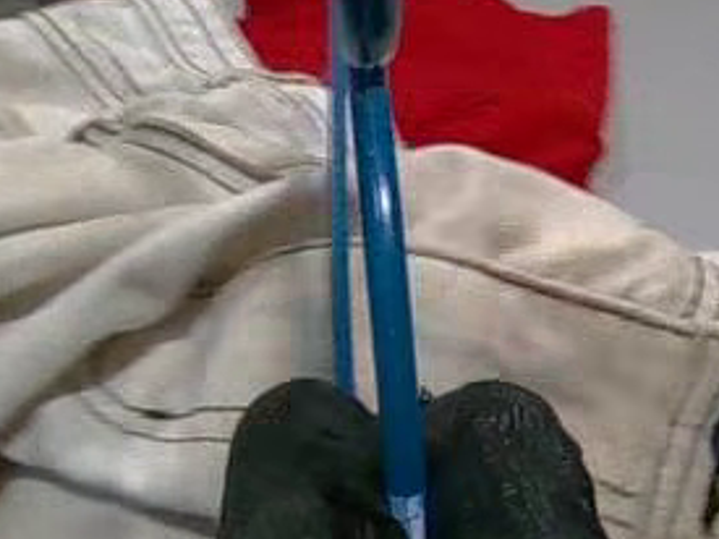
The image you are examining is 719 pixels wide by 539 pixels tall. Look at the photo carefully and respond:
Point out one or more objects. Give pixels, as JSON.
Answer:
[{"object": "blue wire", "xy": [364, 119]}]

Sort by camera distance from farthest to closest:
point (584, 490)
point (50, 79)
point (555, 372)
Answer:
1. point (50, 79)
2. point (555, 372)
3. point (584, 490)

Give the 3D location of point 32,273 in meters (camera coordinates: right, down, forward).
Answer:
(-0.069, 0.001, 0.222)

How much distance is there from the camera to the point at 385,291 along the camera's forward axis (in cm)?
9.1

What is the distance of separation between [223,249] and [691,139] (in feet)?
1.020

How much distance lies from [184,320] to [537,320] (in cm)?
7.1

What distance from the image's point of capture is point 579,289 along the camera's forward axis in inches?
8.03

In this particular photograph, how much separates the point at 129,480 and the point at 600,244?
10.6cm

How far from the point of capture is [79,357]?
21.2cm

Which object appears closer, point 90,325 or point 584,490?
point 584,490

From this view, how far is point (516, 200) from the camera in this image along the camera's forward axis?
229 mm

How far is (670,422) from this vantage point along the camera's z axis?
20.3 centimetres

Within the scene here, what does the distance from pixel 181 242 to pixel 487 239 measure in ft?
0.202

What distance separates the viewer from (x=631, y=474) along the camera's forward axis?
20.2 centimetres

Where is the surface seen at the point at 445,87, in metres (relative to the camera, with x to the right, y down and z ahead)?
(0.037, -0.078, 0.471)

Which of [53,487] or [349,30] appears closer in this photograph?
[349,30]

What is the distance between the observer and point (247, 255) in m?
0.213

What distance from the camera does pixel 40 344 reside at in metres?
0.211
